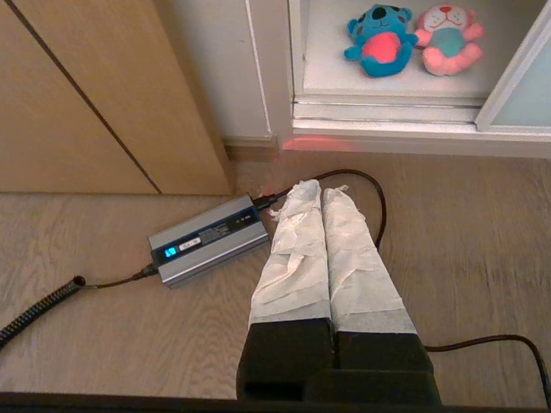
how far apart the surface at (279,68) and the surface at (512,209)
1) 564 mm
2) 379 mm
Answer: 1
how far apart the surface at (289,88) and the surface at (149,293)
1) 499 mm
2) 963 mm
Answer: 1
how far apart the surface at (487,300) and the surface at (239,212)
1) 512 mm
2) 242 mm
Answer: 1
Estimate the camera's range to the surface at (512,209).
1) 364 mm
2) 1664 mm
3) 778 mm
Answer: 3
How far into the scene is the surface at (239,212), counting from the camera?
1) 426 mm
2) 235 mm
3) 770 mm
Answer: 3
How much distance separates the camera from the surface at (149,293)?
1) 1594 mm
2) 1108 mm
3) 770 mm
Answer: 3
What distance is the surface at (487,300) from the camera at?
1) 1010 mm
2) 703 mm
Answer: 2
